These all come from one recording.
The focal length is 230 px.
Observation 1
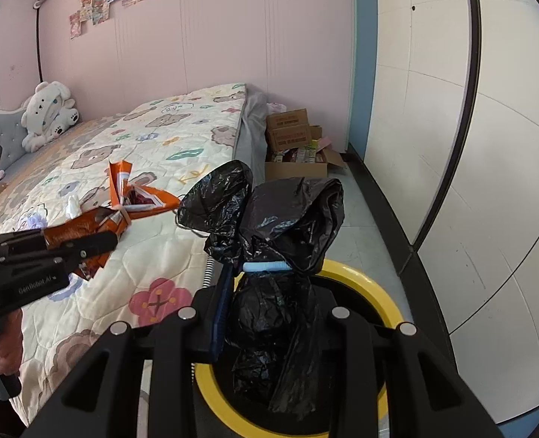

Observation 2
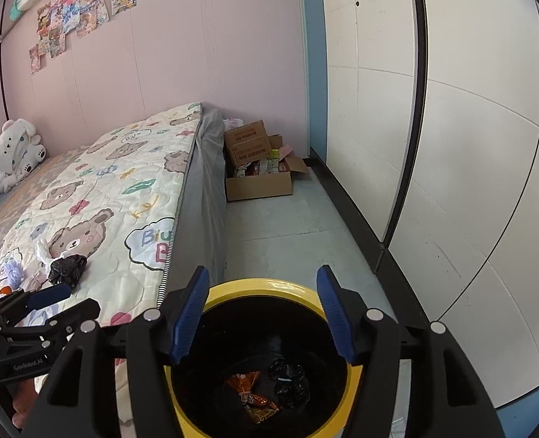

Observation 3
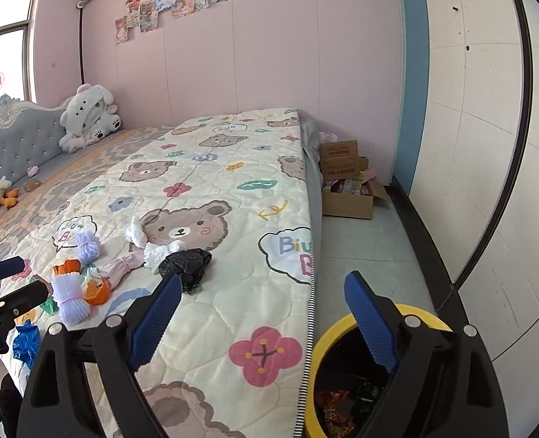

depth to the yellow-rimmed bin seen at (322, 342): 27.8 cm
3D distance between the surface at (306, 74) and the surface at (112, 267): 157.0 cm
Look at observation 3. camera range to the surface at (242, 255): 39.1 cm
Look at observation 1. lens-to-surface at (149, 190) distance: 20.7 cm
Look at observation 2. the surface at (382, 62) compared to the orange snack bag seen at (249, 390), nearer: the orange snack bag seen at (249, 390)
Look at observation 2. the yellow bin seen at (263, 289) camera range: 33.7 cm
